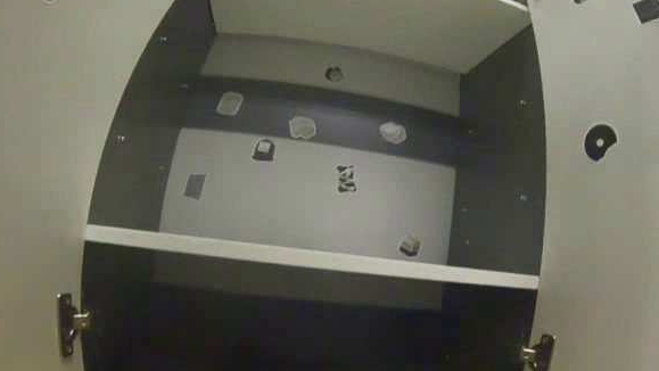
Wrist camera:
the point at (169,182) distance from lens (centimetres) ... 53.6
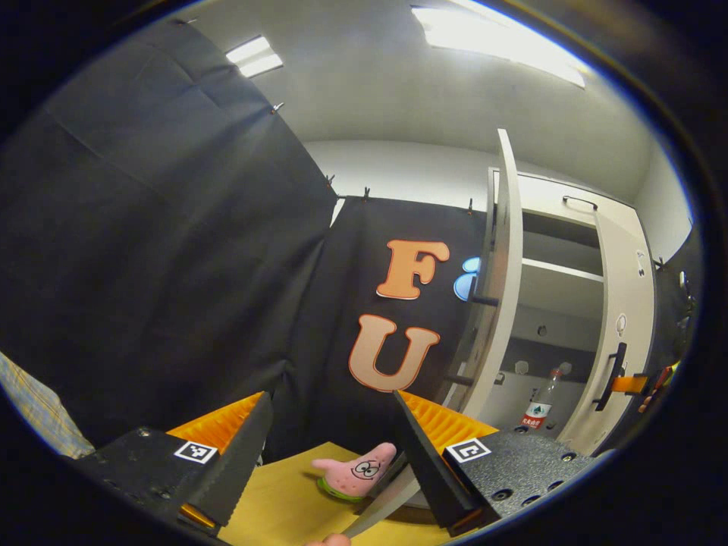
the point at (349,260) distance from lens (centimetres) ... 103.3
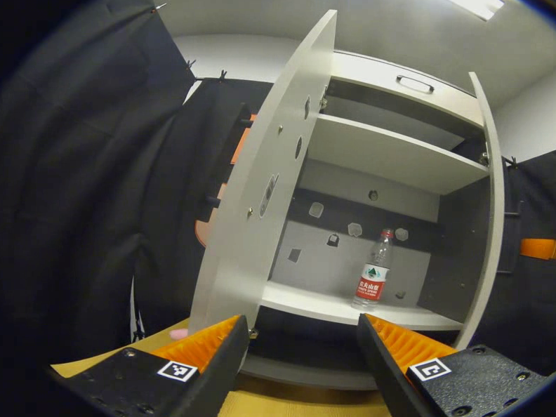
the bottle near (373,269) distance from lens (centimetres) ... 43.7
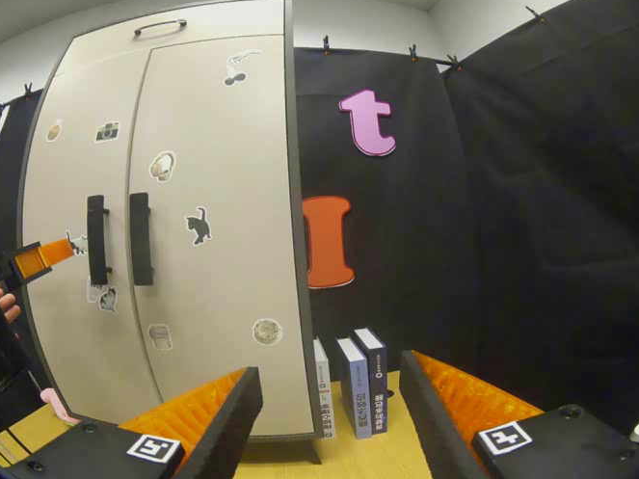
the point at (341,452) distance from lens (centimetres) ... 53.9
